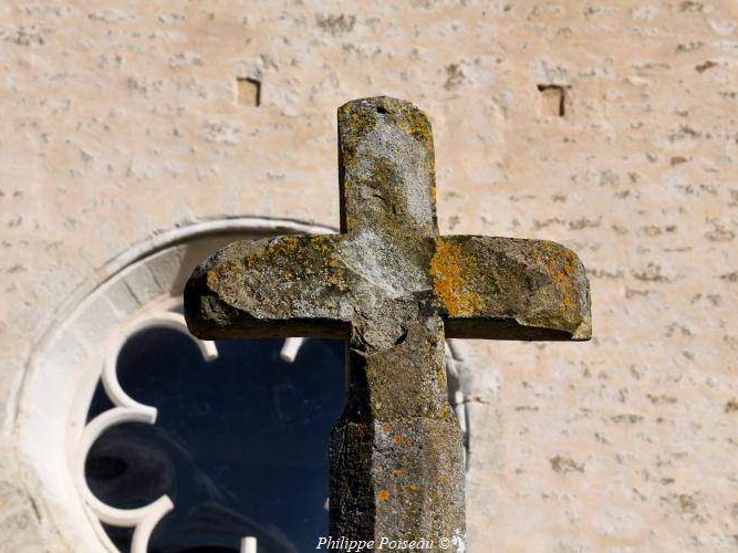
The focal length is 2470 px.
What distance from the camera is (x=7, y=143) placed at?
422 inches

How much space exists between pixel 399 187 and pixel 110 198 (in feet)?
17.3

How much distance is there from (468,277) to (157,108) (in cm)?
585

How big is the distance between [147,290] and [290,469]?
3.25 feet

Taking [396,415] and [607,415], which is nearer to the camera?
[396,415]

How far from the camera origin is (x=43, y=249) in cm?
1034

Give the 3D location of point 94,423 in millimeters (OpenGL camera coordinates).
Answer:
(-1143, -611, -10304)

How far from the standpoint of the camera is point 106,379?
1037cm

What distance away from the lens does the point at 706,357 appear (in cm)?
1035

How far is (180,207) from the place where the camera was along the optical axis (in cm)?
1060

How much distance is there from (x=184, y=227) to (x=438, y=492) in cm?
585

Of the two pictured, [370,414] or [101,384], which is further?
[101,384]

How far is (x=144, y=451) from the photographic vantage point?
1056 centimetres

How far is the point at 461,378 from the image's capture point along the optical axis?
1009cm

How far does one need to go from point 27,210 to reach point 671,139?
9.52 ft

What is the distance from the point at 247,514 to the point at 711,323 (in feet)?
6.99

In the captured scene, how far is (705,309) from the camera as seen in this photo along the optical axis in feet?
34.5

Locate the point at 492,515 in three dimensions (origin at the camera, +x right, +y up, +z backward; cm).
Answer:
(49, -94, -974)

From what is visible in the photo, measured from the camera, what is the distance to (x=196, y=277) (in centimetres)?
521

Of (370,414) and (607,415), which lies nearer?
(370,414)

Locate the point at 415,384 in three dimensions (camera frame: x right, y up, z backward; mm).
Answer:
(93, -215, -4930)
